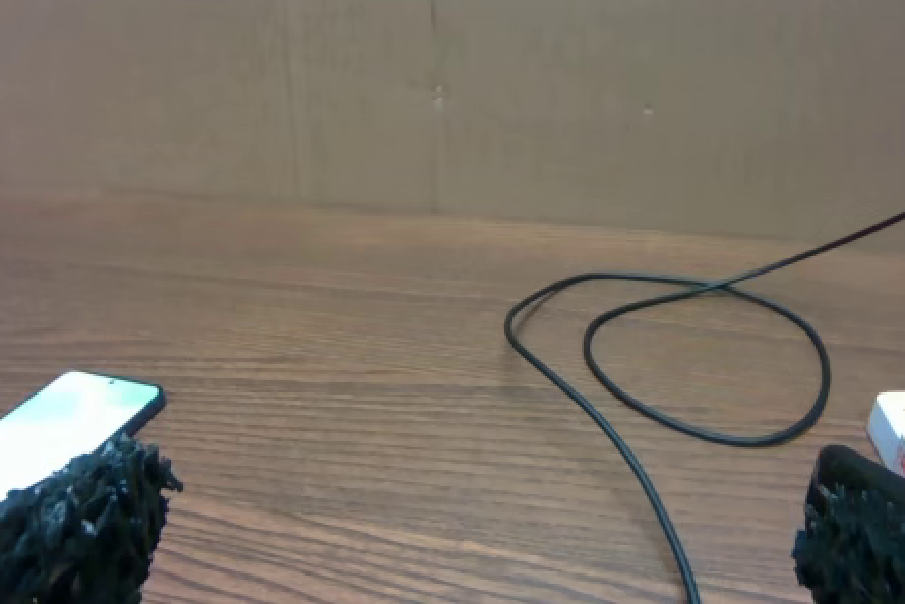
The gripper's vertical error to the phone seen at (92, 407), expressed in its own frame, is 6.9 inches down.
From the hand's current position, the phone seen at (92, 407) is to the left.
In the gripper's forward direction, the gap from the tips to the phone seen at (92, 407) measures 9.0 inches.
